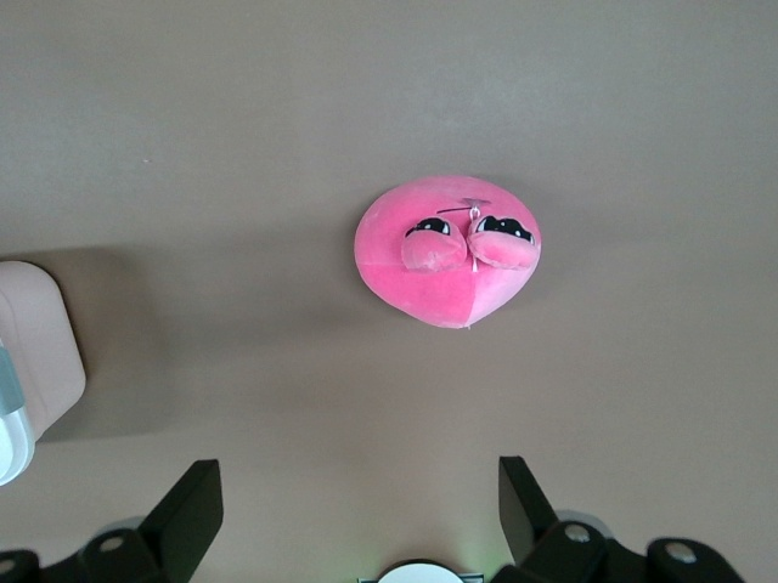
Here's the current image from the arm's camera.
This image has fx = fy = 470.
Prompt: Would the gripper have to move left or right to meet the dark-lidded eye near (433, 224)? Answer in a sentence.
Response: The side of the gripper that the dark-lidded eye near (433, 224) is on is the right.

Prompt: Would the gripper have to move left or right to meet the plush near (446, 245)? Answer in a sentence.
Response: The side of the gripper that the plush near (446, 245) is on is the right.

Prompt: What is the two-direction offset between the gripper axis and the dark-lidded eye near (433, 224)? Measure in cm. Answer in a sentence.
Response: In the gripper frame, pointing the fingers straight at the dark-lidded eye near (433, 224) calls for a shift of 4.6 cm to the right and 9.0 cm up.

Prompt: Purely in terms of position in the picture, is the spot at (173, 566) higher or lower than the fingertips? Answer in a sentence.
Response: The spot at (173, 566) is lower in the picture.

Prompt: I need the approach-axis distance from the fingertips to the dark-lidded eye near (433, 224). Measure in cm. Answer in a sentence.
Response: Counting only the direction the gripper points, the dark-lidded eye near (433, 224) is ahead of the jaw tips by 22.9 cm.

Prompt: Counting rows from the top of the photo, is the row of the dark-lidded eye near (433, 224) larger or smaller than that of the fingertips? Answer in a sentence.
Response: The row number is smaller for the dark-lidded eye near (433, 224).

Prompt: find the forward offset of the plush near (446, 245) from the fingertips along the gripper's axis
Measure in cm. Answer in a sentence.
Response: The along-axis distance from the fingertips to the plush near (446, 245) works out to 20.5 cm.

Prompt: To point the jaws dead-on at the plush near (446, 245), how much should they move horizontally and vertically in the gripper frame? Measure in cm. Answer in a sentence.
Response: The in-plane displacement from the gripper axis to the plush near (446, 245) amounts to 5.5 cm to the right and 7.3 cm up.

